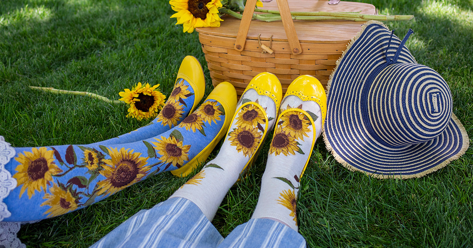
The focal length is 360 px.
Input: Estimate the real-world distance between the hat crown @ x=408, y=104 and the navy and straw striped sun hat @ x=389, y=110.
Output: 0.041 metres
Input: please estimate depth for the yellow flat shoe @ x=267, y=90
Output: 0.862 metres
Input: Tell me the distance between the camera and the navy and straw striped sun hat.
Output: 0.731 metres
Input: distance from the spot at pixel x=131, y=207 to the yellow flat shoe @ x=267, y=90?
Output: 0.404 metres
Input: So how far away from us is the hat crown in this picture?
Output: 0.699 metres
